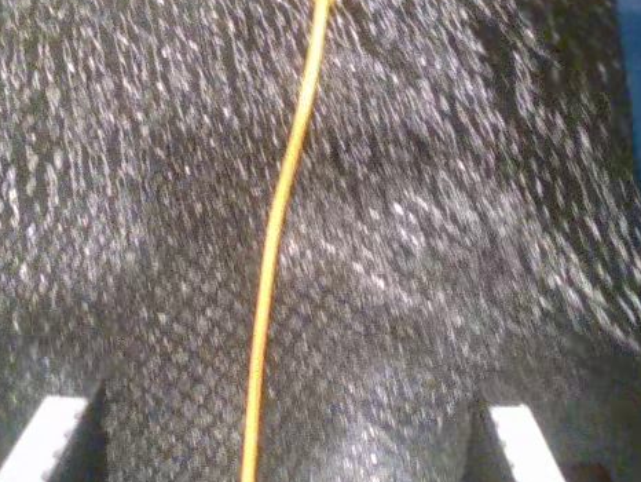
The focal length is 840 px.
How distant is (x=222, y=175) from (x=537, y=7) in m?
0.18

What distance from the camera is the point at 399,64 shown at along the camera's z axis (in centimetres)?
41.7

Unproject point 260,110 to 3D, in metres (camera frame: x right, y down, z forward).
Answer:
(-0.029, -0.064, 0.411)

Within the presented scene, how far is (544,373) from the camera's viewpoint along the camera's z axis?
0.41m

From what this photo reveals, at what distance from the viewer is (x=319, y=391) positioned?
0.40m

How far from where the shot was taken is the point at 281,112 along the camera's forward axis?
0.41m

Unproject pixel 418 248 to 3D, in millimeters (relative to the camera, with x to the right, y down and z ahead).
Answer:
(48, 4, 412)

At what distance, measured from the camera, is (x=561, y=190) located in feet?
1.38

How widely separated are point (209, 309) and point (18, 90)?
0.464 ft

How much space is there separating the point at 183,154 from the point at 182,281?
0.06 meters

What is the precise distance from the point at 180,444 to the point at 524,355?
17.0 centimetres

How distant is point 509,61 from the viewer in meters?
0.42

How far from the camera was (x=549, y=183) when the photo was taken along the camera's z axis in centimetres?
41.9

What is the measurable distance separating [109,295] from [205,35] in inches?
5.35

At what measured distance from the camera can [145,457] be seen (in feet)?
1.29

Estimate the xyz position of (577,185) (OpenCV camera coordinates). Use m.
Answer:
(0.127, -0.028, 0.421)

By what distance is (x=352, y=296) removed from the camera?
0.41m

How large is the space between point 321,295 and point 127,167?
11.3cm
